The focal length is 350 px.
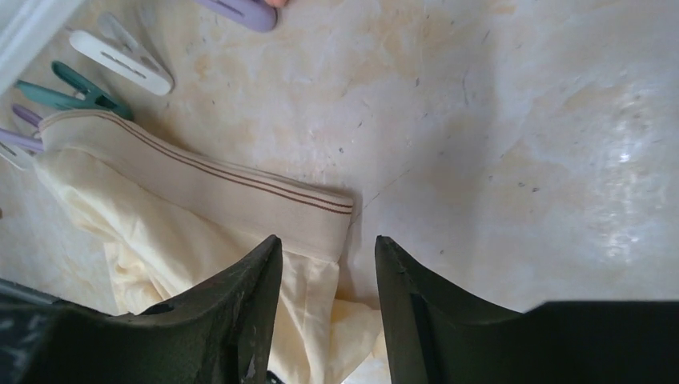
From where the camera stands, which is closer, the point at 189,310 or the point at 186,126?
the point at 189,310

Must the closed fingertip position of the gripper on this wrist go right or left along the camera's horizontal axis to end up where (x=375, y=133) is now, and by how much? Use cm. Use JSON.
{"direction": "right", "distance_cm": 2.1}

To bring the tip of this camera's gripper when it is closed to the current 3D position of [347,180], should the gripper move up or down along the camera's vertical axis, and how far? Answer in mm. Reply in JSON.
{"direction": "up", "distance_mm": 28}

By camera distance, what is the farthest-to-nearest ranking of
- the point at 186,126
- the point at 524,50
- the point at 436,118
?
the point at 186,126 > the point at 436,118 > the point at 524,50

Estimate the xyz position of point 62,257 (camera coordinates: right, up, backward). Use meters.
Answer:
(-0.278, -0.063, -0.343)

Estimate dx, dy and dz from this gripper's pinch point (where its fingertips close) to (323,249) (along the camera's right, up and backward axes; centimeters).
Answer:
(-0.5, -0.9, -3.7)

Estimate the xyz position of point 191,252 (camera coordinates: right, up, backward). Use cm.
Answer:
(-8.0, -3.1, -18.6)

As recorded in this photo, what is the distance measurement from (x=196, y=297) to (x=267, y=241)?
0.173ft

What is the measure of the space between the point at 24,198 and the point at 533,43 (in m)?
0.46

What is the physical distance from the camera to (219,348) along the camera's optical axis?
2.67 inches

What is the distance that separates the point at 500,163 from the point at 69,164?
216 millimetres

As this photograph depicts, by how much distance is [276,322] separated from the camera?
0.571ft

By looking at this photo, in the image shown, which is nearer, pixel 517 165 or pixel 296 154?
pixel 517 165

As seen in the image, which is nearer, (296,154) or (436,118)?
(436,118)

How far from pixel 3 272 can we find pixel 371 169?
1.654 feet

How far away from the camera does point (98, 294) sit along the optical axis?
0.33 m

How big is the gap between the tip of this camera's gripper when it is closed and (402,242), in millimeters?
46

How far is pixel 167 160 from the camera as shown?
0.21 meters

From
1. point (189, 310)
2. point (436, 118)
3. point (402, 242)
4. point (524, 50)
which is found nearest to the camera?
point (189, 310)

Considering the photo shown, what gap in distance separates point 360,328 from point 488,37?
15.1 cm

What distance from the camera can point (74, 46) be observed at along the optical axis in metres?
0.19

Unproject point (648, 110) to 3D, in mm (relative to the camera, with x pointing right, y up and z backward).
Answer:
(111, 30, -123)

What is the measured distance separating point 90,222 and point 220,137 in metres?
0.09

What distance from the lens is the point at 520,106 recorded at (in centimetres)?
14.1

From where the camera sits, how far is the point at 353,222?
18.7 cm

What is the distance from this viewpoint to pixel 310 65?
177 millimetres

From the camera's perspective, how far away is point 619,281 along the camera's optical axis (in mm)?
139
